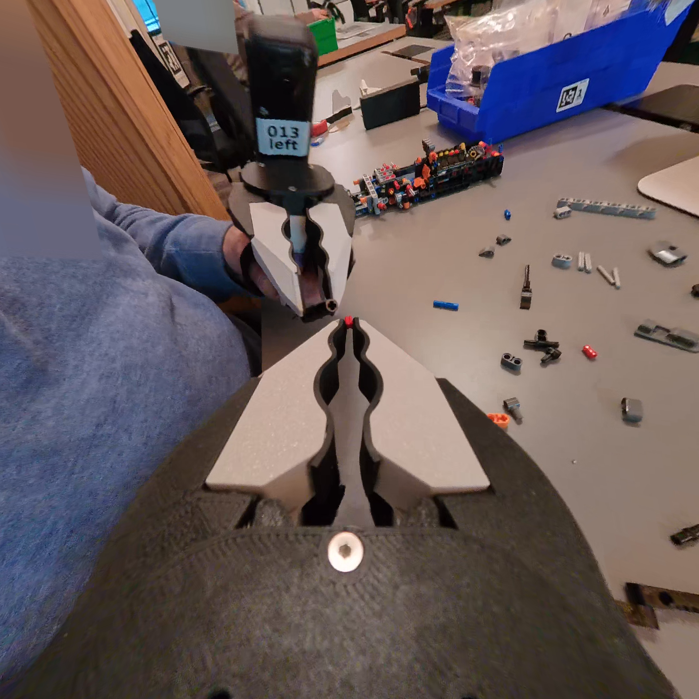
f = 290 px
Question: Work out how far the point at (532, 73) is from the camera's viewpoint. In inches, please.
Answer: 16.1 in or so.

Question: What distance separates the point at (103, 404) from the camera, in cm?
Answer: I'd estimate 16.6 cm.

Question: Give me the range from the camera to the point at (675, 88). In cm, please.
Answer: The camera is 44.8 cm from the point at (675, 88).

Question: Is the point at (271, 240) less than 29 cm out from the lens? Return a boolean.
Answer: True

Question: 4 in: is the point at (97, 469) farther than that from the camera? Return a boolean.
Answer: True

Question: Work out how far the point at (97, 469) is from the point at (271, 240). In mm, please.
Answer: Around 159 mm, point to point.

